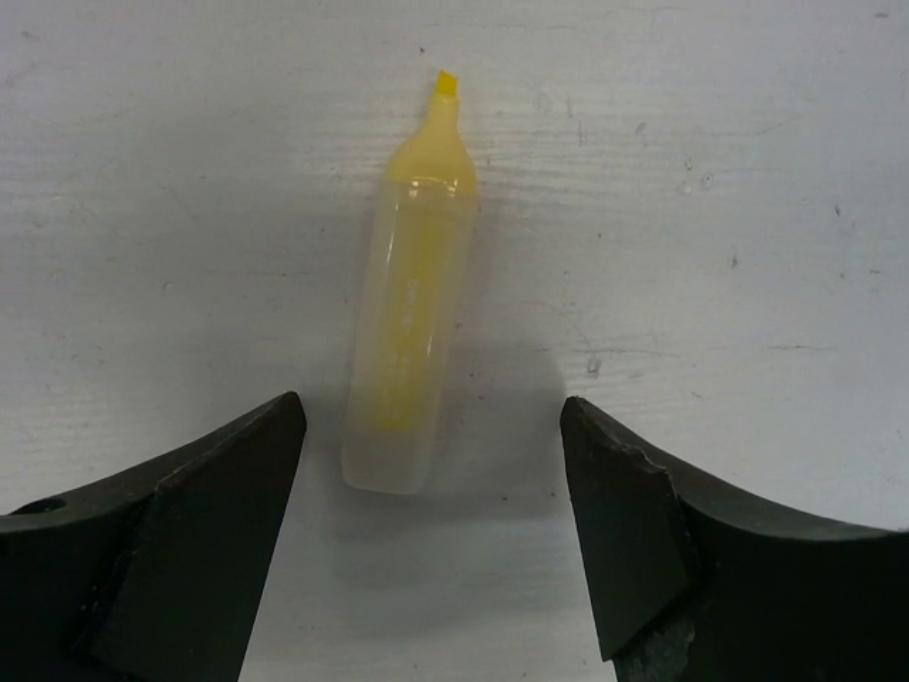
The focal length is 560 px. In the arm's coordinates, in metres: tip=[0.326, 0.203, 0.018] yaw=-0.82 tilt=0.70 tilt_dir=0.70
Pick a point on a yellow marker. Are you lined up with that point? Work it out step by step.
Yellow marker: at (428, 202)
Spot straight below the gripper: (431, 411)
Error right in the image ≈ 0.000 m
Error up in the image ≈ 0.054 m
Image right, in the arm's axes = (cos(yaw), sin(yaw)) = (cos(-0.82), sin(-0.82)) = (0.682, -0.731)
Image up, in the arm's axes = (-sin(yaw), cos(yaw)) = (0.731, 0.682)
Move = error right × image right + error up × image up = 0.000 × (0.682, -0.731) + 0.054 × (0.731, 0.682) = (0.039, 0.037) m
Target = tip + move = (0.326, 0.203) + (0.039, 0.037) = (0.365, 0.240) m
Length of the move = √(0.039² + 0.037²) = 0.054 m
Lined up (within 0.02 m)? 0.054 ≥ 0.02, so no
